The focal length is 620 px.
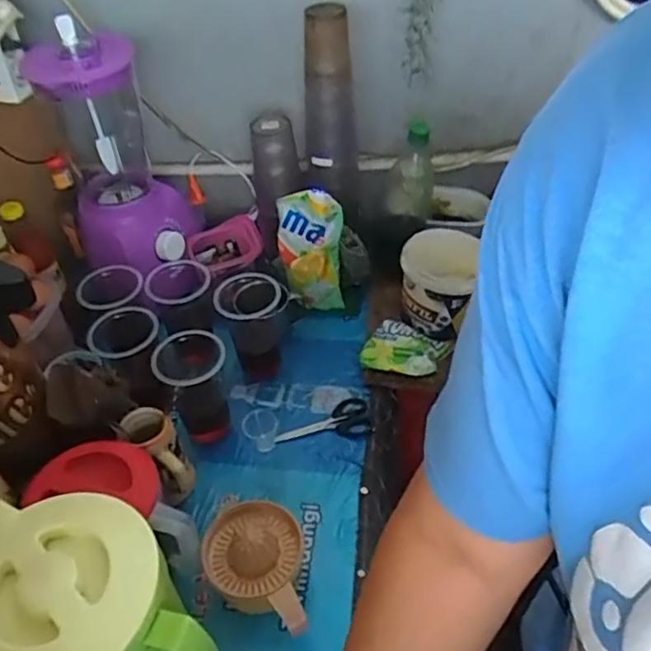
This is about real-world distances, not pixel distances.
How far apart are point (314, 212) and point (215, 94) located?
14.36 inches

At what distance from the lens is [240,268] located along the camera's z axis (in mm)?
1000

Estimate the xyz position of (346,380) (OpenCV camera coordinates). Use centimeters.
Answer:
(3.1, 8.1, 91.7)

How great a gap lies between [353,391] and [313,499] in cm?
17.5

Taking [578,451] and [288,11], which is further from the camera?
[288,11]

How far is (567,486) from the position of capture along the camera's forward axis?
29.7cm

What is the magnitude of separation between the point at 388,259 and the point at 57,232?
58.0 centimetres

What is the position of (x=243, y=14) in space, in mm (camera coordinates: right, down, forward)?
(-123, -465, 926)

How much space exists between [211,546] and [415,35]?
2.471ft

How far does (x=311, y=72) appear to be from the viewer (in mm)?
860

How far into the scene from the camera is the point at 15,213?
0.935 m

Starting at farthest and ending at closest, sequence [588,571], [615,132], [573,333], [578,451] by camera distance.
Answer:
[588,571], [578,451], [573,333], [615,132]

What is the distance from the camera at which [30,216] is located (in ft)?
3.321

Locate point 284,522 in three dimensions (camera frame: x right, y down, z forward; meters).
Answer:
(-0.046, 0.223, 0.699)

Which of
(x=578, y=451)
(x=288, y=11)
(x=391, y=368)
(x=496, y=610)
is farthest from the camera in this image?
(x=288, y=11)

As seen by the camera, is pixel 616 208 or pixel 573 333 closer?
pixel 616 208

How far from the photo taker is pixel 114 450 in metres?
0.680

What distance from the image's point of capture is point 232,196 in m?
1.199

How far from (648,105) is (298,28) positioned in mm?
1040

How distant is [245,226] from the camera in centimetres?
112.1

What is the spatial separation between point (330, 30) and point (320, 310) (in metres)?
0.412

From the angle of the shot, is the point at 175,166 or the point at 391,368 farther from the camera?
the point at 175,166

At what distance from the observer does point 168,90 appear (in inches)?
38.95
